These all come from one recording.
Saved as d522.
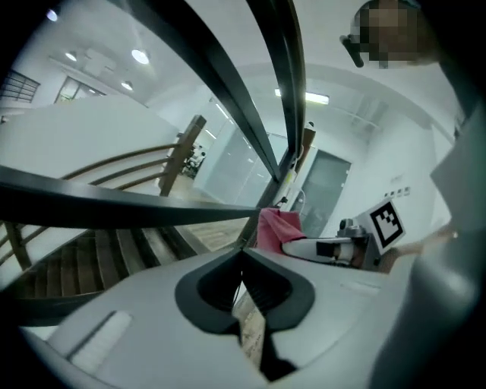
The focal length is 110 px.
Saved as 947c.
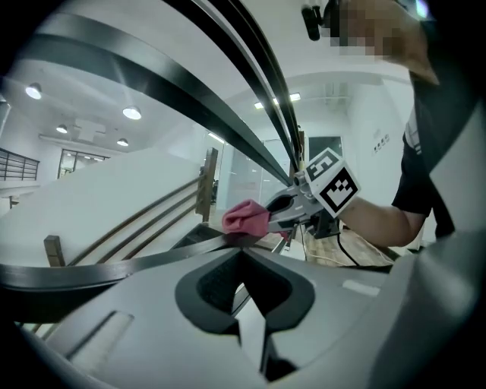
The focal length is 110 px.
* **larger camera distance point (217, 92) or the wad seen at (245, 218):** point (217, 92)
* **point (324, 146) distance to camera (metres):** 2.34
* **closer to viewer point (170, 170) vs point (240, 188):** point (170, 170)
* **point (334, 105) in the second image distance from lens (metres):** 2.04
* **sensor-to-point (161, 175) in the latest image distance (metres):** 1.20
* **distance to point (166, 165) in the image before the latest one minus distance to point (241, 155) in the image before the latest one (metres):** -1.66
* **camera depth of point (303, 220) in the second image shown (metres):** 0.18
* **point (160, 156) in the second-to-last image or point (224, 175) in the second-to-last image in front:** point (160, 156) in the second-to-last image
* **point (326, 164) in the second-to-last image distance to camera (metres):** 2.11
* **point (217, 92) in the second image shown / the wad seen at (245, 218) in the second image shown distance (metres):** 2.47
